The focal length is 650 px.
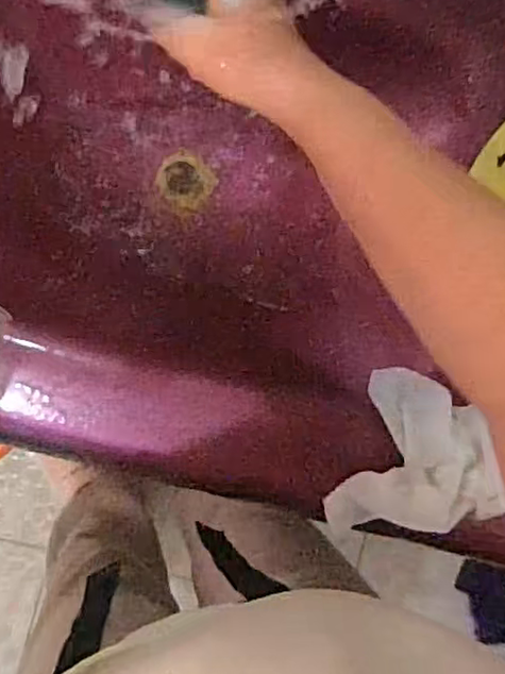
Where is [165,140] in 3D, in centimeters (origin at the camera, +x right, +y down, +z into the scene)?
(-8.4, -18.9, 60.3)

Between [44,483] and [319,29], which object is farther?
[44,483]

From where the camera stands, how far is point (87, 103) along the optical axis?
0.57 meters

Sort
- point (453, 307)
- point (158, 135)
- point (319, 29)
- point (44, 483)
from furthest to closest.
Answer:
1. point (44, 483)
2. point (158, 135)
3. point (319, 29)
4. point (453, 307)

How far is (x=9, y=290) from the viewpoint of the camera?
56.6 cm

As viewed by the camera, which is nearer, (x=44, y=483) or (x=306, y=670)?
(x=306, y=670)

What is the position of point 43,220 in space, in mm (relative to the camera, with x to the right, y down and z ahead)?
(-190, -107, 573)

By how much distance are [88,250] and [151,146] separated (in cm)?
11.6

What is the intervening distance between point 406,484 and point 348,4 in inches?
15.34

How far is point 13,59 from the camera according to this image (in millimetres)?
491

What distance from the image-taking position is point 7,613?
1.25 meters

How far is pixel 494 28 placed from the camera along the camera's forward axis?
0.56 m

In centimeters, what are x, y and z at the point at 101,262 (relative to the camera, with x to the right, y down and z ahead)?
(-13.9, -7.0, 58.7)

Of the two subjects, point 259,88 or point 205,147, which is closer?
point 259,88

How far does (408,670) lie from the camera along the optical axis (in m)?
0.25

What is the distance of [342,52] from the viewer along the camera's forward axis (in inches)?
21.79

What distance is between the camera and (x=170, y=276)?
0.60 m

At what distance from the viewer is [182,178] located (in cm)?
60.9

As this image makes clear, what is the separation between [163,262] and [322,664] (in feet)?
1.32

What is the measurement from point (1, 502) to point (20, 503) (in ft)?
0.12

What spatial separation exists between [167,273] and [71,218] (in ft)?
0.33

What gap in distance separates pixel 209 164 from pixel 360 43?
0.17 meters

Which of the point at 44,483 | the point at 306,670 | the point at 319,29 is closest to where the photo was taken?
the point at 306,670
